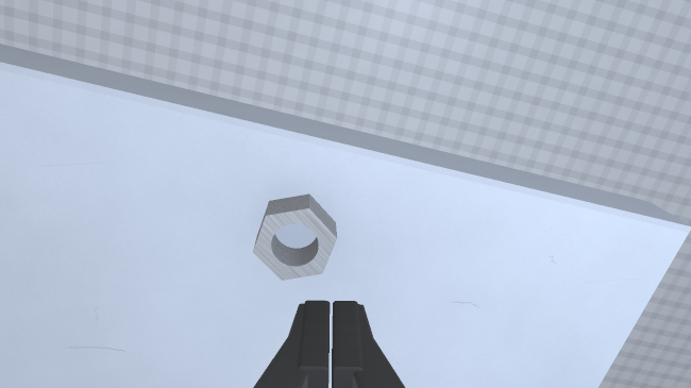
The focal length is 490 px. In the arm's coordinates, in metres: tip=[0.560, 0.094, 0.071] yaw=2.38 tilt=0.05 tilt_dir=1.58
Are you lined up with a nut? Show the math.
Nut: pixel (295, 257)
Spot straight below the gripper: (328, 282)
Error right in the image ≈ -0.013 m
Error up in the image ≈ 0.015 m
Image right, in the arm's axes = (cos(yaw), sin(yaw)) = (cos(2.38), sin(2.38)) = (-0.724, 0.690)
Image up, in the arm's axes = (-sin(yaw), cos(yaw)) = (-0.690, -0.724)
Move = error right × image right + error up × image up = -0.013 × (-0.724, 0.690) + 0.015 × (-0.690, -0.724) = (-0.001, -0.020) m
Goal = tip + move = (0.560, 0.094) + (-0.001, -0.020) = (0.559, 0.074) m
Length of the move = √((-0.001)² + (-0.020)²) = 0.02002 m
Lined up (within 0.02 m)? 0.02002 ≥ 0.02, so no
